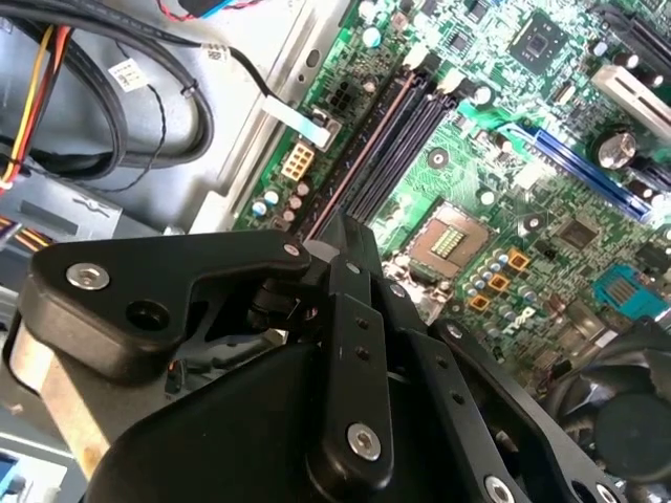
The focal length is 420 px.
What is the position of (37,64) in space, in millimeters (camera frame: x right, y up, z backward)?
(-120, 75, -166)

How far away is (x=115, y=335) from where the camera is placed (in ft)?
0.21

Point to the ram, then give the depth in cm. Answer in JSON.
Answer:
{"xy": [362, 147], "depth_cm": 19.9}

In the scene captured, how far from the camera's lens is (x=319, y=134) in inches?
7.94

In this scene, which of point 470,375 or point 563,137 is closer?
point 470,375

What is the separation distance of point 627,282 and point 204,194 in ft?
0.88

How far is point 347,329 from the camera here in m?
0.09

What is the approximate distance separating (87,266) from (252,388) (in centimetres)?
3.6

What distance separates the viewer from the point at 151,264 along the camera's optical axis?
8.2cm

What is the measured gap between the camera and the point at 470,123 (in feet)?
0.73

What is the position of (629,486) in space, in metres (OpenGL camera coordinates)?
(0.140, -0.112, -0.196)

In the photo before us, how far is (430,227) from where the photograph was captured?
249 mm

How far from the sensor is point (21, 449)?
0.13 metres

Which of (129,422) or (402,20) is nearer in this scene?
(129,422)

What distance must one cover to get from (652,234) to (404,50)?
0.636 ft

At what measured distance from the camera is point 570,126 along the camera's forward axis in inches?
8.81

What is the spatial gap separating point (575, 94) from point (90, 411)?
248 millimetres
